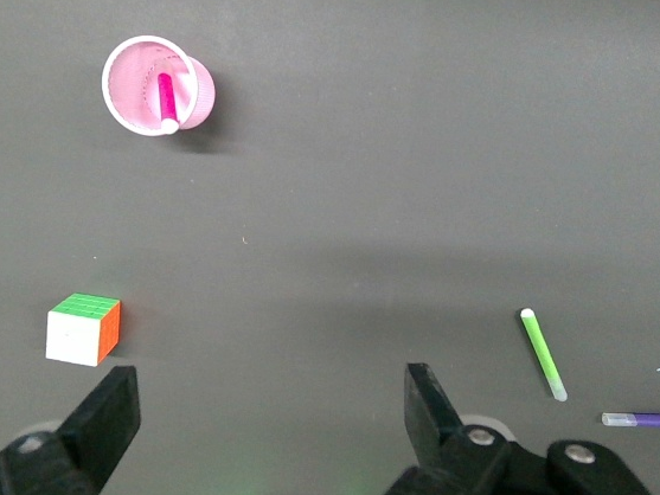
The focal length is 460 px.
So which is further, the pink marker at (171,124) or the colour cube at (83,323)? Tell me briefly. Answer: The colour cube lies farther out.
Find the true width of the colour cube at (83,323). Use mm. Tell me briefly. Answer: That'd be about 79 mm.
What distance separates the pale pink cup at (134,65) from the camera in mm? Tell me briefly. Answer: Maybe 460 mm.
What's the straight distance from the colour cube at (83,323) over to the pale pink cup at (134,65) in mm? Tell me briefly. Answer: Estimated: 292 mm.
